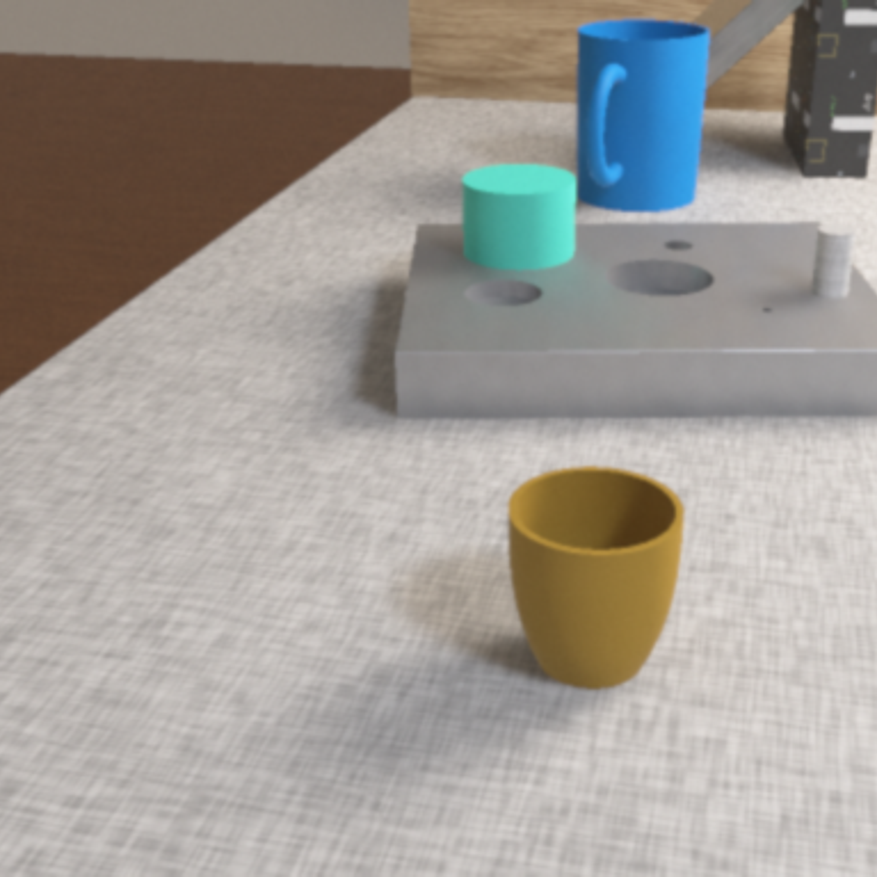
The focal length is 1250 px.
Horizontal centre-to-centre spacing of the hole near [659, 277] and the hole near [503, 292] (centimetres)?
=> 7.1 centimeters.
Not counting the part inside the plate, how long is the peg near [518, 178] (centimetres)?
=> 3.4 centimeters.
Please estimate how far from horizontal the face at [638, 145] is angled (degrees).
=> 89 deg.
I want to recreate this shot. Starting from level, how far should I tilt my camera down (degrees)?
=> 27 deg.
